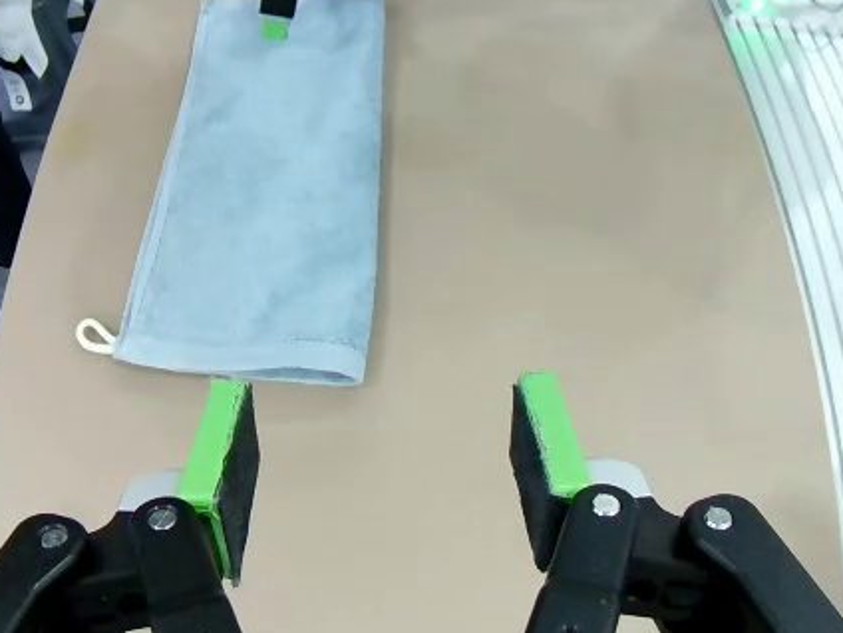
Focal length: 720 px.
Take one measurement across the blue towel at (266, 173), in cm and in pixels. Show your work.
True span ~ 16.5 cm
Edge pixels: (166, 163), (378, 185)
Span in the image = sqrt((378 - 166)**2 + (185 - 163)**2) = 213 px
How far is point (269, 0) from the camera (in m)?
0.52
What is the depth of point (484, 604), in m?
0.39
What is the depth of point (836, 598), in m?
0.37
